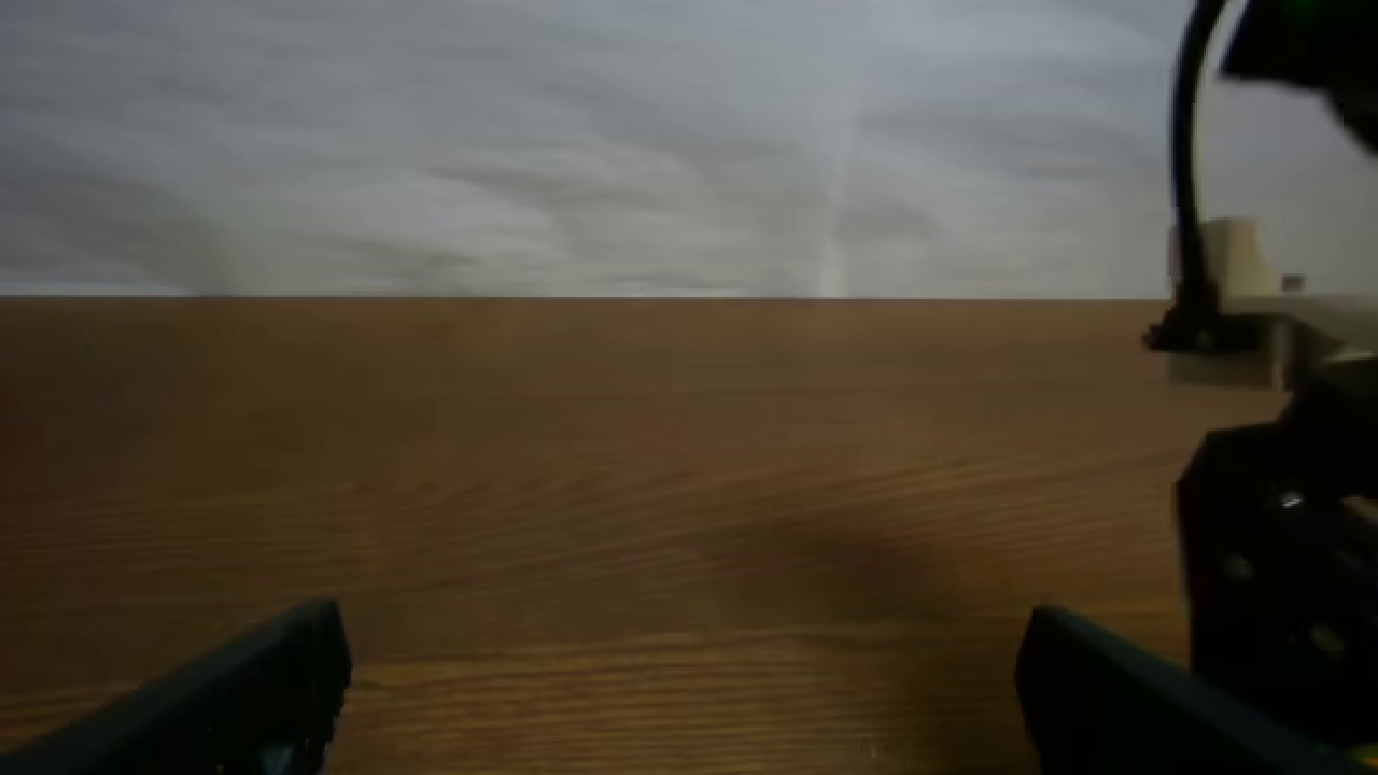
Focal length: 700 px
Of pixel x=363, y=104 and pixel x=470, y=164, pixel x=363, y=104 is higher.
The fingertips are 6.9 inches off the table.
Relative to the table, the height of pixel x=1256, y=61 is 9.8 inches.
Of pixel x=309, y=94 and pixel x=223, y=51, pixel x=309, y=94 is lower.
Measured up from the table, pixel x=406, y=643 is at 0.0 inches.
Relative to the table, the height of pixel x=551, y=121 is 6.0 inches.
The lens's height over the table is 10.0 inches.
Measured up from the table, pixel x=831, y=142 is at 5.7 inches.
